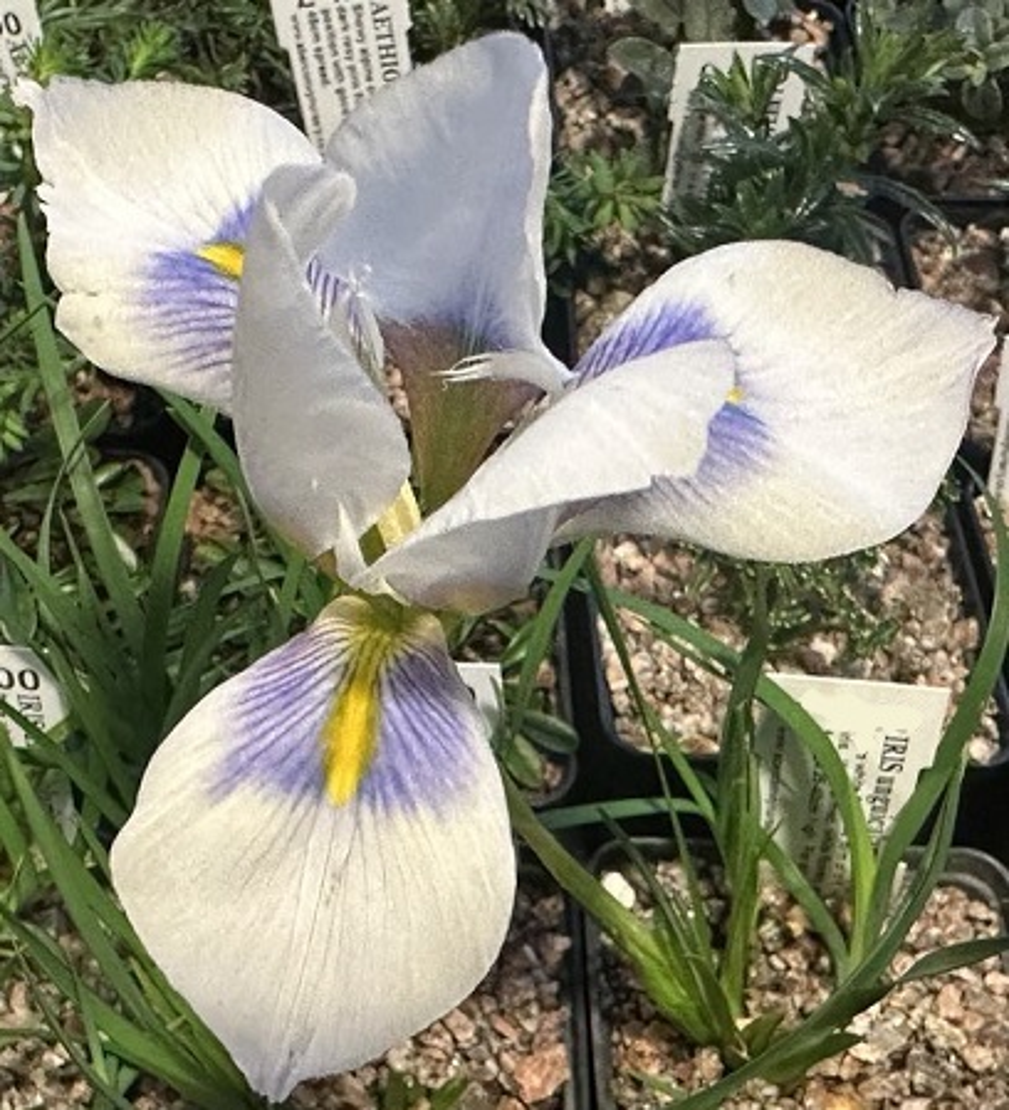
Q: I'd like the distance from the camera to the white petal with blue veins located at (320, 861). Report lengths in millimeters. Digits only.
A: 193
Q: what is distance of the white iris flower to the camera
Report lengths in millimeters. Digits only.
A: 189
Q: Quick one: depth of the spot at pixel (481, 280)? Report lengths in millimeters. Digits only.
A: 215
